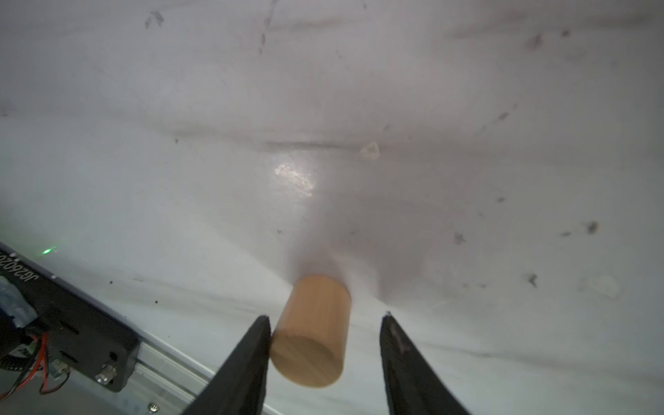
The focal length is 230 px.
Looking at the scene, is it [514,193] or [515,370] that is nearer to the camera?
[514,193]

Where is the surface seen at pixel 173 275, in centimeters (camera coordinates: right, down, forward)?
(-8.4, 4.1, 12.9)

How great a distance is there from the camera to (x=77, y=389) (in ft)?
0.700

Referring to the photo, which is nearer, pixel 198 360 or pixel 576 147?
pixel 576 147

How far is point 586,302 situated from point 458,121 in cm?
8.2

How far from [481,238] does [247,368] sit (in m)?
0.089

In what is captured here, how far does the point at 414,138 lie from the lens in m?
0.078

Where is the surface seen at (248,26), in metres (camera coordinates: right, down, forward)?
(-0.025, -0.052, 0.076)

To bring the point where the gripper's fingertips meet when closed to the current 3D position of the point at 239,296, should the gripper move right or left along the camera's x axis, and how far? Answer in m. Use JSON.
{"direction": "left", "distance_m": 0.044}

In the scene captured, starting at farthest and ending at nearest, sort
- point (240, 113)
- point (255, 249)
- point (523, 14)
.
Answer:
point (255, 249) > point (240, 113) > point (523, 14)

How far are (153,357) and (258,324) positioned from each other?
145 mm

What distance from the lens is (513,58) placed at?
6.5 cm

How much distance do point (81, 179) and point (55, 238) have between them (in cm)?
5.6

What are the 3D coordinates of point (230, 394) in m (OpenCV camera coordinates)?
(-0.024, 0.047, 0.059)

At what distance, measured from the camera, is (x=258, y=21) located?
0.075 m

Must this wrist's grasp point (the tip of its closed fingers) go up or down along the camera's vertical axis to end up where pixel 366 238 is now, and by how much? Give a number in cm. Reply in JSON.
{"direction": "up", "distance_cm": 3.4}

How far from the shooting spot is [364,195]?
0.089 meters

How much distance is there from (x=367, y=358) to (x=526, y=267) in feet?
0.275

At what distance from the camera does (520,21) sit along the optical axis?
0.204 ft

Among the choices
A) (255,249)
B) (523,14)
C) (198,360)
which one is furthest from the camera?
(198,360)

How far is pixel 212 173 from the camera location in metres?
0.100

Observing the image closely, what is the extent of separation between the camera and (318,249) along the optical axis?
0.103m

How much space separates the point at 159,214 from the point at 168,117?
0.155ft

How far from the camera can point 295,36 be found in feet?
0.244

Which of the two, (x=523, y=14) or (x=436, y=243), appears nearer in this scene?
(x=523, y=14)

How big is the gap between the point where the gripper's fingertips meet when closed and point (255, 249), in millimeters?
45

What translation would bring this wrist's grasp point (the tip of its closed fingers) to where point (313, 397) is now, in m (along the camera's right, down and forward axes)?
(-0.006, 0.066, 0.050)
